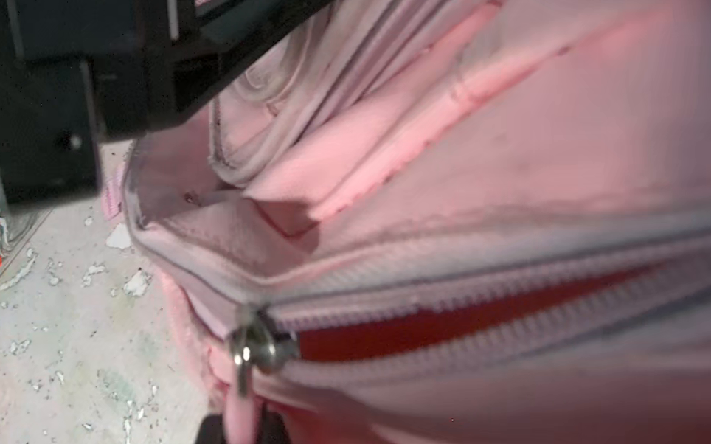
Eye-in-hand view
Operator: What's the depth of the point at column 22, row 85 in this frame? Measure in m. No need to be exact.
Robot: 0.06 m.
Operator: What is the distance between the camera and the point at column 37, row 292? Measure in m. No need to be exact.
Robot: 0.34 m.
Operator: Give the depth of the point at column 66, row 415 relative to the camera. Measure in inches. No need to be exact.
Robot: 13 in.
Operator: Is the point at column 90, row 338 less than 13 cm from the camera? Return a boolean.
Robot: False
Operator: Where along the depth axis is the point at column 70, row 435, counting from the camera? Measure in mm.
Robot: 315 mm.
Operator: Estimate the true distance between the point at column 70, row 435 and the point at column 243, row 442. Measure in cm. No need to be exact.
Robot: 30 cm.
